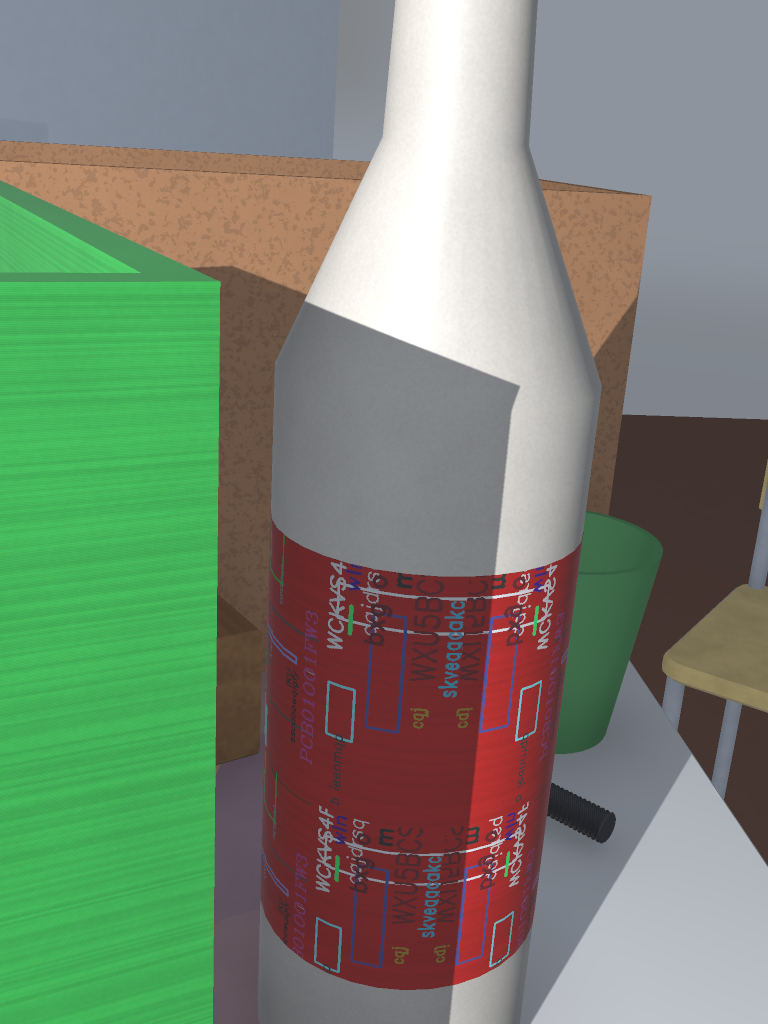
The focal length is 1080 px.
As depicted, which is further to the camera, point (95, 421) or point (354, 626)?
point (354, 626)

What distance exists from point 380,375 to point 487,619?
2.29 inches

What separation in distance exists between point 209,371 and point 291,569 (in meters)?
0.119

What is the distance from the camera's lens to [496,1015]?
0.925 ft

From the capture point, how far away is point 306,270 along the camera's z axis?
1.452ft

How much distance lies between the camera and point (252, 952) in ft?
1.082

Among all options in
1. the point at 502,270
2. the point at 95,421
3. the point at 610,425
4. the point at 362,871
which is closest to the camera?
the point at 95,421

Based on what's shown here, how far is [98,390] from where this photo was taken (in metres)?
0.126

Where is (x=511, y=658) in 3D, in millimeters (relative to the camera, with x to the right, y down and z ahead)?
(28, 33, 241)

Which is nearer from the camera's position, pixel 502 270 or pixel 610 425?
pixel 502 270

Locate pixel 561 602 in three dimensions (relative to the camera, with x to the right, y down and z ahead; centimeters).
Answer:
(4.1, 2.1, 24.9)

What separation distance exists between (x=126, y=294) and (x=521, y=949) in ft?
0.730

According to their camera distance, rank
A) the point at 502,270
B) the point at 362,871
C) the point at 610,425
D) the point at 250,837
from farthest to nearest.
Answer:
the point at 610,425, the point at 250,837, the point at 362,871, the point at 502,270

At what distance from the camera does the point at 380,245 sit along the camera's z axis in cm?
22.4

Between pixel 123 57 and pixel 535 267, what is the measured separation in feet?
15.339

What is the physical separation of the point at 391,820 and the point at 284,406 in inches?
3.86

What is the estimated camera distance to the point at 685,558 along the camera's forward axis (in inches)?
131.35

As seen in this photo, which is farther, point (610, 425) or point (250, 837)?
point (610, 425)

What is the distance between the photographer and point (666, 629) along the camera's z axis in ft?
9.291

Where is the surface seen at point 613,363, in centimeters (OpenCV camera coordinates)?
(10.3, -6.7, 48.7)

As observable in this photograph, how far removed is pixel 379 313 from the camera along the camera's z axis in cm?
22.2

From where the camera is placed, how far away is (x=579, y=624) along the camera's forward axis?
0.419 meters

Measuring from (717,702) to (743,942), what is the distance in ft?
7.346
